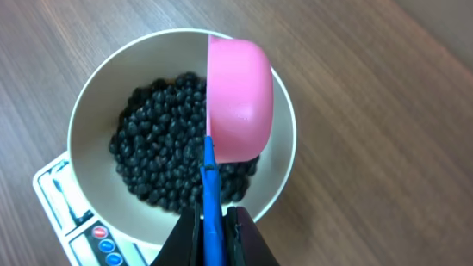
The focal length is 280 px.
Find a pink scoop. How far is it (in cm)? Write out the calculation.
Location: (240, 102)
Endpoints: (207, 99), (272, 99)
Apparent size = 272 - 207 = 65 px
Actual size: about 3.2 cm
Distance = focal length * actual size / apparent size = 280 * 3.2 / 65 = 13.8 cm
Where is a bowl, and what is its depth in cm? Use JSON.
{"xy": [165, 54], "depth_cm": 24.7}
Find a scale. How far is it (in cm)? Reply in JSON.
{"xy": [101, 253], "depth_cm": 25.7}
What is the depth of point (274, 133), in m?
0.232
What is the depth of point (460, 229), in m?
0.274
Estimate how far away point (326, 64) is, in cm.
33.1
